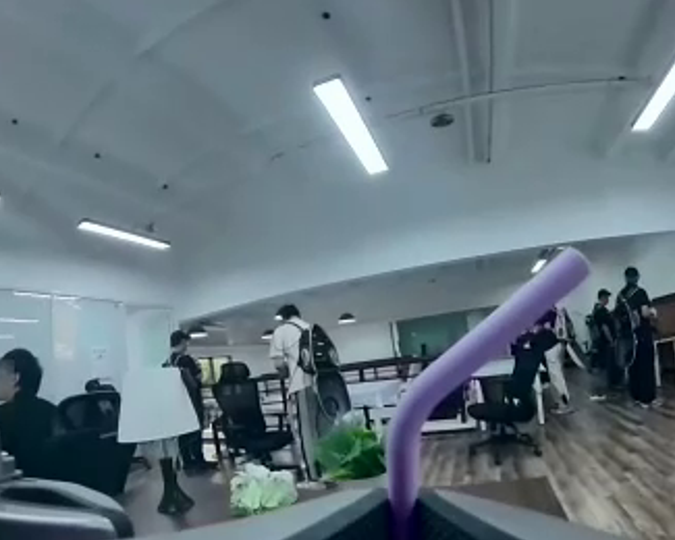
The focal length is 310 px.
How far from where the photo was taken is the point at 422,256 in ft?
12.951

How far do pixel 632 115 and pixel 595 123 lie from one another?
0.457 m

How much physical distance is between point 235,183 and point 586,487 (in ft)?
16.656

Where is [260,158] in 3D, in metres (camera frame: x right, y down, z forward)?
(-0.973, -1.391, 4.029)

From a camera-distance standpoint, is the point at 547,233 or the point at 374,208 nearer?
the point at 547,233

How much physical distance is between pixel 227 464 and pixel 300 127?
3.906m

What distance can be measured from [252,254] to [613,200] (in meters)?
5.142

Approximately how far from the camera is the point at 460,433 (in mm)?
3102

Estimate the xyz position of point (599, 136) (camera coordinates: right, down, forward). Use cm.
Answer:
(305.6, -185.7, 300.9)

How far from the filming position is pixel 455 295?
466.8cm

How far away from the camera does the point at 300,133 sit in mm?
3648

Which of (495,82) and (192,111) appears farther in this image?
(192,111)

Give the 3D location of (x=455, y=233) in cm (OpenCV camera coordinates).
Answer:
(146.7, -50.1, 382.0)

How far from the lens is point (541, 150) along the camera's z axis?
352.9 centimetres

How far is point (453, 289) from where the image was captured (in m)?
4.699

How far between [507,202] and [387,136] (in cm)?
168.0

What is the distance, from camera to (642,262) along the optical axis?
12.332 ft

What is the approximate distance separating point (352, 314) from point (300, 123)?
307.7 centimetres

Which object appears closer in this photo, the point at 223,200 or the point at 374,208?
the point at 374,208

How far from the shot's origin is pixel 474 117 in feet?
10.240

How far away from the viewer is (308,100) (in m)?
3.179

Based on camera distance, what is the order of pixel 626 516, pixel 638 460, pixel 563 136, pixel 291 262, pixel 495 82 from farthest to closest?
pixel 291 262, pixel 563 136, pixel 495 82, pixel 638 460, pixel 626 516

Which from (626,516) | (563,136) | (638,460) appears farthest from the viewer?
(563,136)
